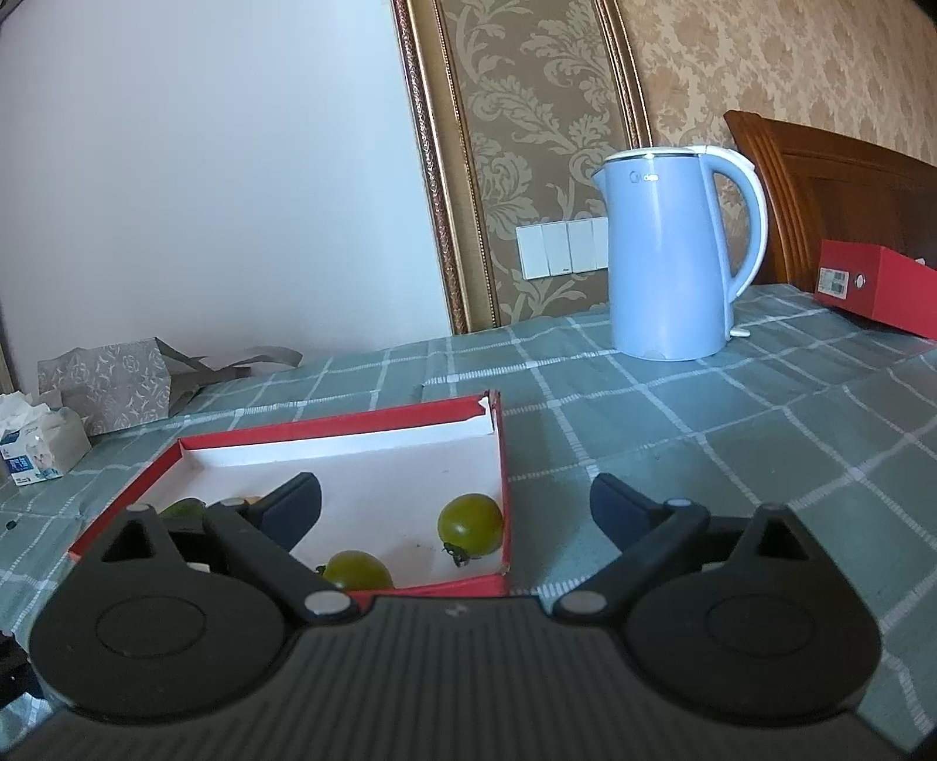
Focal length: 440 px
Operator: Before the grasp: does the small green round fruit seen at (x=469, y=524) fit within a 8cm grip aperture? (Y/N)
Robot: Y.
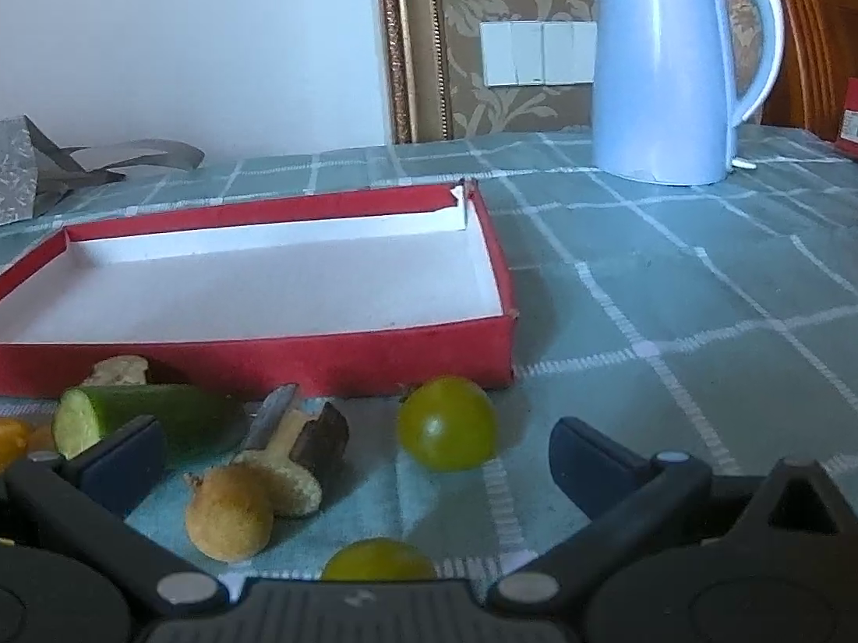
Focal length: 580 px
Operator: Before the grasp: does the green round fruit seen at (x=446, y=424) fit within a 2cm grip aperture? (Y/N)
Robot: N.
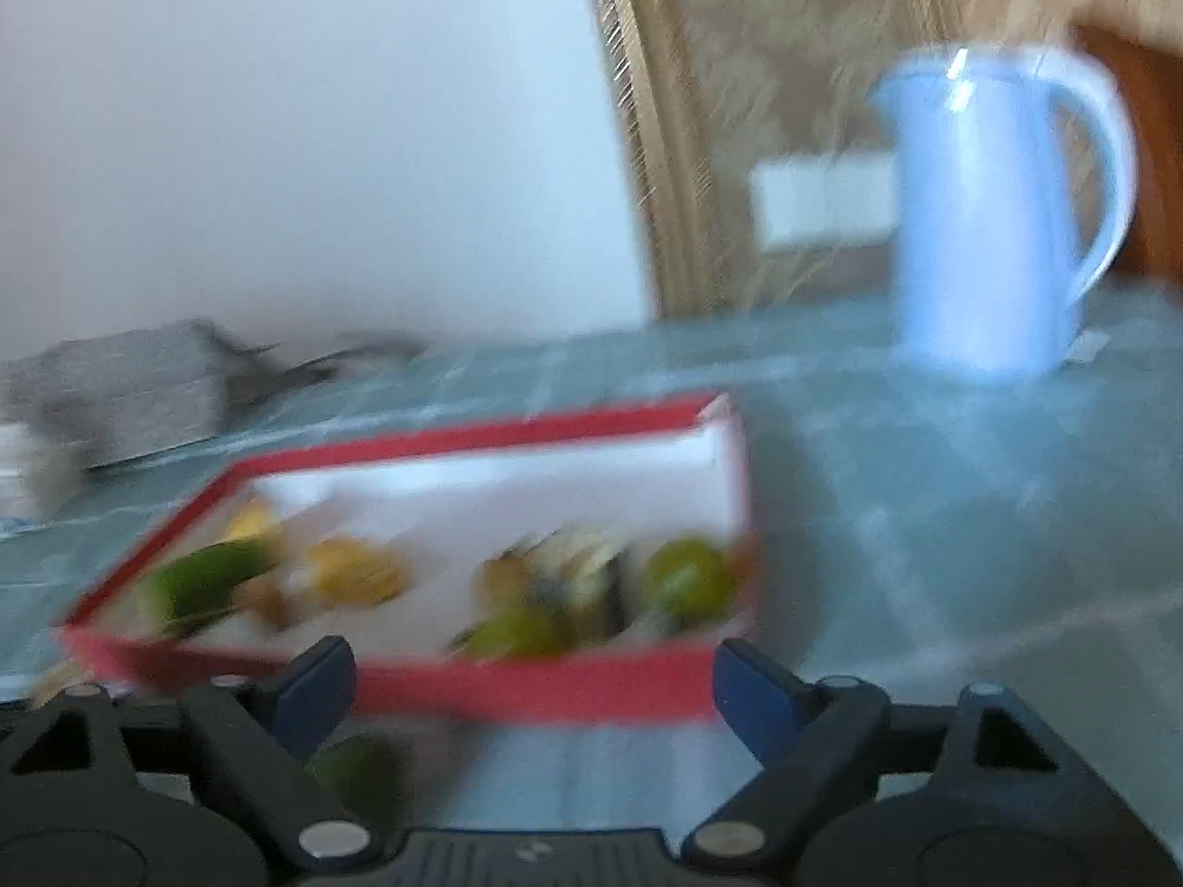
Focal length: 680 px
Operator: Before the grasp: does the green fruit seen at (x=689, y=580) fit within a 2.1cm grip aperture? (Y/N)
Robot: N.
